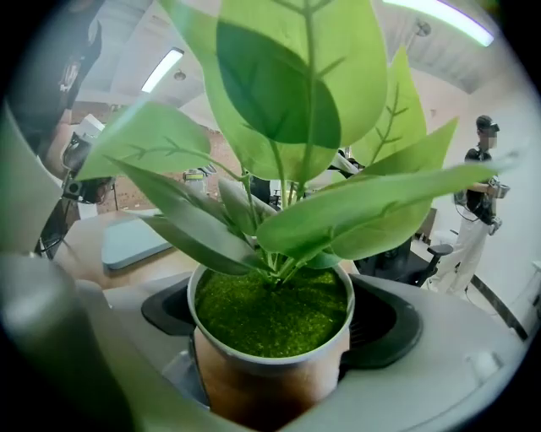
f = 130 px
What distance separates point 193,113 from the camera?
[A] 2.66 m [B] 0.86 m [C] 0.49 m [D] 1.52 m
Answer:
[A]
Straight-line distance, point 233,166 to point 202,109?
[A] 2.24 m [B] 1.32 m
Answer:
[A]
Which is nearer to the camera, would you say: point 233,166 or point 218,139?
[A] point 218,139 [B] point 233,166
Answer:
[A]
